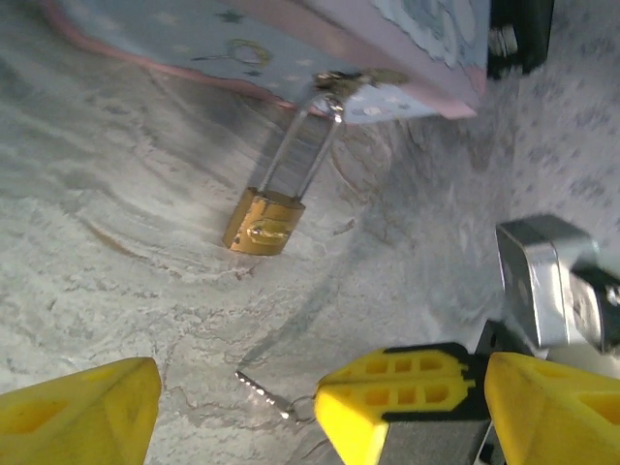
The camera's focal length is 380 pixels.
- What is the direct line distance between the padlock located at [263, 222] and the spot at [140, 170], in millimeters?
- It's about 49 mm.
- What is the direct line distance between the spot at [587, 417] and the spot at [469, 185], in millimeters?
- It's about 395 mm.
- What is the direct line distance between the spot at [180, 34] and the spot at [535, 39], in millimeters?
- It's about 373 mm.
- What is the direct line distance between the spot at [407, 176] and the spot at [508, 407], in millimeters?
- It's about 231 mm.
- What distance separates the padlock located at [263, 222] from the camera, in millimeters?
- The camera is 153 mm from the padlock located at [263, 222].
